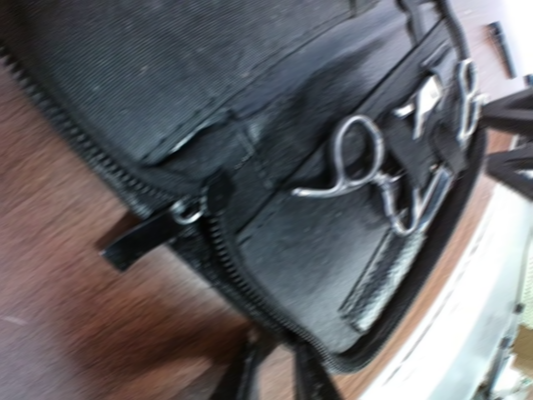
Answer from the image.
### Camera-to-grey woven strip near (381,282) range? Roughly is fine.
11 centimeters

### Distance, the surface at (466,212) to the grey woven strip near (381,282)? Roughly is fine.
13 centimeters

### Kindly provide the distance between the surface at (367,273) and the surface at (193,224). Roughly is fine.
8 centimeters

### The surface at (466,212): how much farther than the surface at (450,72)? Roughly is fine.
5 centimeters

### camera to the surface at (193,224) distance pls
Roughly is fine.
7 centimeters

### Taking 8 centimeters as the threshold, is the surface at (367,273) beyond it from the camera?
yes

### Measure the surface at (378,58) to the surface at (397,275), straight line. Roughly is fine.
10 centimeters

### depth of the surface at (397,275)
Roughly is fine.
12 centimeters

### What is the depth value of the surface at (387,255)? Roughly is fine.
12 centimeters

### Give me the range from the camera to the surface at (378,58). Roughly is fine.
10 centimeters

